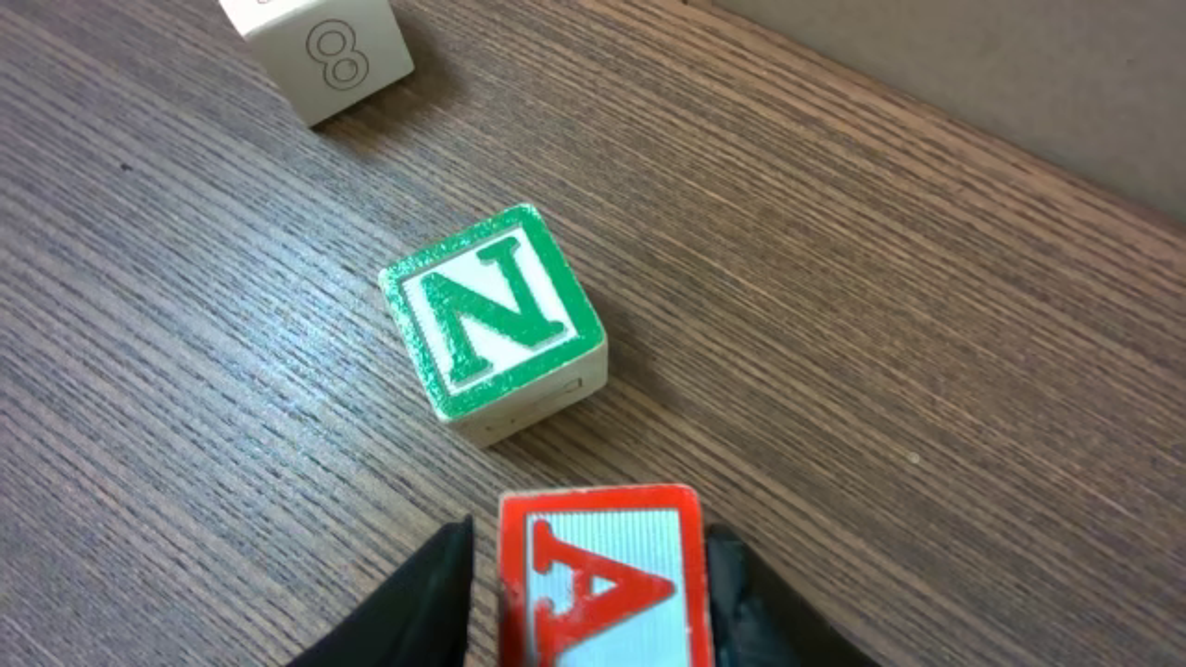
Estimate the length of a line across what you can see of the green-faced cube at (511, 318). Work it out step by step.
Physical size ≈ 3.0 cm
Edges: (417, 366), (578, 286)
Size in the image = √((578 − 417)² + (366 − 286)²) = 180 px
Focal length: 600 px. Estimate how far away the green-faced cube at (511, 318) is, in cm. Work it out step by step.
Distance = focal length × physical size / size in the image = 600 × 3.0 / 180 = 10.0 cm
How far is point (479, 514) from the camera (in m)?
0.12
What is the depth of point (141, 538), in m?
0.12
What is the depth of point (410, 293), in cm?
10.3
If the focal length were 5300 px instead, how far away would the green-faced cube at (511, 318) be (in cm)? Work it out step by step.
Distance = focal length × physical size / size in the image = 5300 × 3.0 / 180 = 88.3 cm
